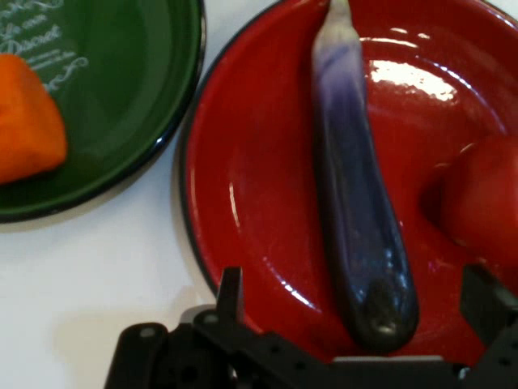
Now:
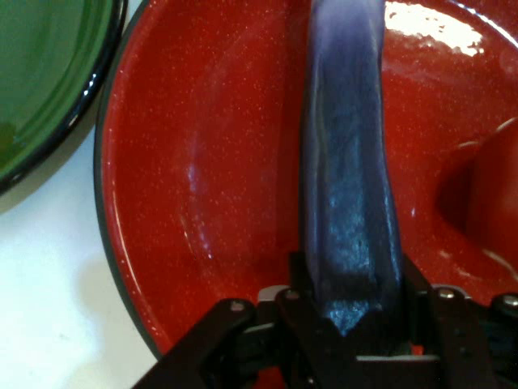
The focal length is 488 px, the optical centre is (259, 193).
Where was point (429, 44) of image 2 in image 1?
[413, 92]
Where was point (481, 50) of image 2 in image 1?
[451, 96]
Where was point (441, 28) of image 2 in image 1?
[421, 80]
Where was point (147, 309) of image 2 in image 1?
[215, 272]
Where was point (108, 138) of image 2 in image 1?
[191, 149]
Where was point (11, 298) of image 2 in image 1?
[106, 269]
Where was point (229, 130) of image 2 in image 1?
[268, 149]
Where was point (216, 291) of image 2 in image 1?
[258, 266]
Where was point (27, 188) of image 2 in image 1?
[119, 188]
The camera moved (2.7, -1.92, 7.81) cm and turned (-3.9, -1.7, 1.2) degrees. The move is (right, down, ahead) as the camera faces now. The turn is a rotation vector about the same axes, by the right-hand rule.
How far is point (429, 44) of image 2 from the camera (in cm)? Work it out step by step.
Same point in image 1: (413, 92)
Lens distortion: small
Corrected for the turn = (413, 92) rotated by (3.9, 1.7, -1.2) degrees = (429, 52)
Shift in y = 52 - 44 = 8 px, too small to triangulate
Estimated depth ≈ 23.1 cm
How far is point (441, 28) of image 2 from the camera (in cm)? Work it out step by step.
Same point in image 1: (421, 80)
Lens distortion: small
Corrected for the turn = (421, 80) rotated by (3.9, 1.7, -1.2) degrees = (438, 39)
Shift in y = 39 - 28 = 11 px
Pixels from centre = 39 - 193 = -154 px
Depth = (focal length * move down - pixels from centre * move ahead) / shift = (488 * (-1.92) - (-154) * 7.81) / 11 = (-936.96 - (-1202.74)) / 11 = 265.78 / 11 = 24.2 cm
